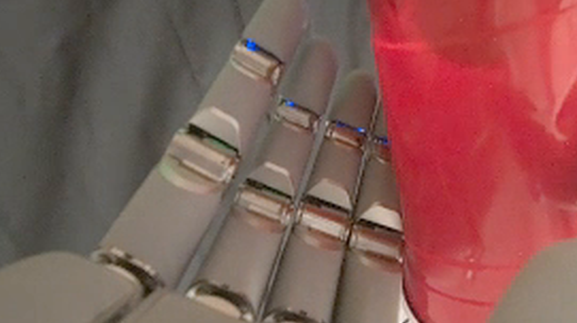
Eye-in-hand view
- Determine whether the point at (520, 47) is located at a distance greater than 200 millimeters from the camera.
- no
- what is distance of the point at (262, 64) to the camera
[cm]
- Around 13.2 centimeters.
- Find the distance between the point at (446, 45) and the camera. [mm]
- It's roughly 102 millimeters from the lens.
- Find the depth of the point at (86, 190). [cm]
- It's about 67.2 centimeters away.
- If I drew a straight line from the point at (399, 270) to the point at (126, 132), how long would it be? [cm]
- I get 61.2 centimeters.
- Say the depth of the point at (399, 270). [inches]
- I'd say 4.9 inches.
